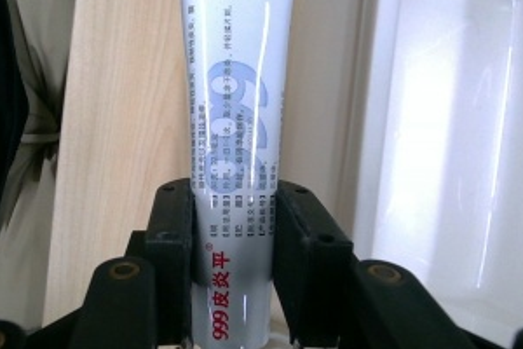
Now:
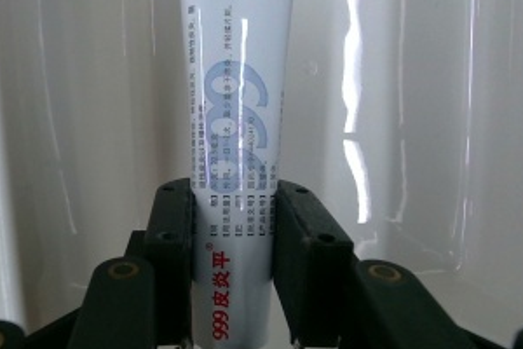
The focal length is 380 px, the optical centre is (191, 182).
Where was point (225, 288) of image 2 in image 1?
moved
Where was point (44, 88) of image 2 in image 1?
hidden
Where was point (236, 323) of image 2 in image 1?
moved
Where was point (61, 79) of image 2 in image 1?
hidden
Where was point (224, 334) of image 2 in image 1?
moved
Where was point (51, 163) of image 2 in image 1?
hidden
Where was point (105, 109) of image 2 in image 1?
hidden
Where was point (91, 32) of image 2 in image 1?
hidden
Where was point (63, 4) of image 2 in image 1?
hidden
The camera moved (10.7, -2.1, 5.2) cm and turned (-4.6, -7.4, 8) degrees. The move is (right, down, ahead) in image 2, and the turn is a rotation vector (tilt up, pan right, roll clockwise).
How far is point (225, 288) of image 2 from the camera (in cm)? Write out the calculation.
Match in image 1: it moved, so can't triangulate
Depth by eye ≈ 9.4 cm
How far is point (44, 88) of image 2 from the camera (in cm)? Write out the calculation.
Match in image 1: hidden, so can't triangulate
Depth by eye ≈ 18.9 cm
